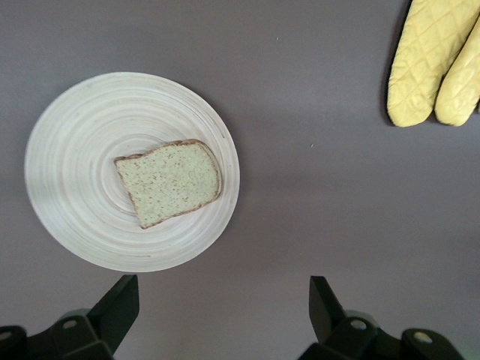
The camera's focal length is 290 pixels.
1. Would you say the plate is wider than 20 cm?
Yes
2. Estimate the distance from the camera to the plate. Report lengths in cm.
41.9 cm
